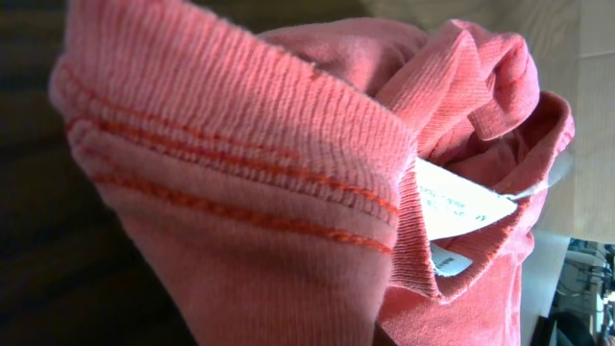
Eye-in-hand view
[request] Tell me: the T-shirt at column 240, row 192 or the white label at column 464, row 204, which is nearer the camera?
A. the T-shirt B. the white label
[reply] A. the T-shirt
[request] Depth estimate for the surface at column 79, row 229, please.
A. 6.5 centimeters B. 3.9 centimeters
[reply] A. 6.5 centimeters
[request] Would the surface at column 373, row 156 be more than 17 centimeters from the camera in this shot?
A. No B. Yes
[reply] A. No
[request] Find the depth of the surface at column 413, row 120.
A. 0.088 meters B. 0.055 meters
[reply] A. 0.088 meters
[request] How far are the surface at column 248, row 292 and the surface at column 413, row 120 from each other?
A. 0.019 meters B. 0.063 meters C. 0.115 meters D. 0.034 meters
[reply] B. 0.063 meters
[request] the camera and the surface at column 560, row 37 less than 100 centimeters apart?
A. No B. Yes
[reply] B. Yes
